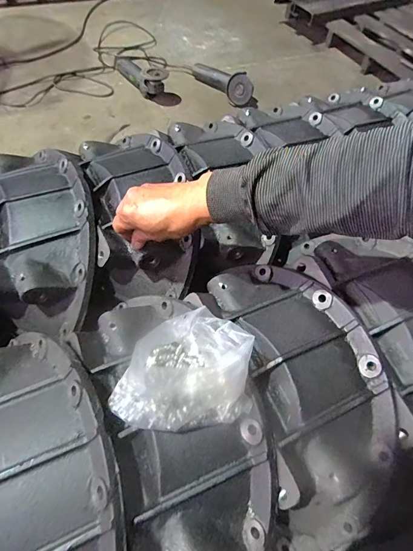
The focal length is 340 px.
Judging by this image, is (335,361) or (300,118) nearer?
(335,361)

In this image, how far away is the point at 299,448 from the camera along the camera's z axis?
0.375m

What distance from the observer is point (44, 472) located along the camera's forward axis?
12.68 inches

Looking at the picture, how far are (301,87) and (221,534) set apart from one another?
147.0 centimetres

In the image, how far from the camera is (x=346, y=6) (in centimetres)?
138.3

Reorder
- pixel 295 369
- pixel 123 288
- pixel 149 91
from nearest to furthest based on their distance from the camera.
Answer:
pixel 295 369 → pixel 123 288 → pixel 149 91

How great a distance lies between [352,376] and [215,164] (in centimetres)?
38.7

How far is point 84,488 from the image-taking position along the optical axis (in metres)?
0.326

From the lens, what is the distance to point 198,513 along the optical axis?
34.1 cm

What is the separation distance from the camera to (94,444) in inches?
13.26

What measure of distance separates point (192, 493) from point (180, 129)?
0.576 meters

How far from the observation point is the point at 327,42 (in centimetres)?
144.7

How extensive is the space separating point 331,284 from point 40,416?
15.22 inches

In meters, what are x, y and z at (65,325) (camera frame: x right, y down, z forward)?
(-0.215, 0.076, 0.517)

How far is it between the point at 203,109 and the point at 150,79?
19.9cm

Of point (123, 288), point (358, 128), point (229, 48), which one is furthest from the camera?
point (229, 48)

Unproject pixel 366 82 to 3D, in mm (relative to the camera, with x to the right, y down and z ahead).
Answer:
(649, -783, 1381)

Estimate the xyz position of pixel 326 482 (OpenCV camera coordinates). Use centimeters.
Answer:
(12.6, 21.8, 35.9)

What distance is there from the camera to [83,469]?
331 mm

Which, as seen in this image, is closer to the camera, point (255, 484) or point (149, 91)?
point (255, 484)

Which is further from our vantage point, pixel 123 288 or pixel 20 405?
pixel 123 288

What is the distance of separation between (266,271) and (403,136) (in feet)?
0.868

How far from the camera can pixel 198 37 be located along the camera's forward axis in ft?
4.840
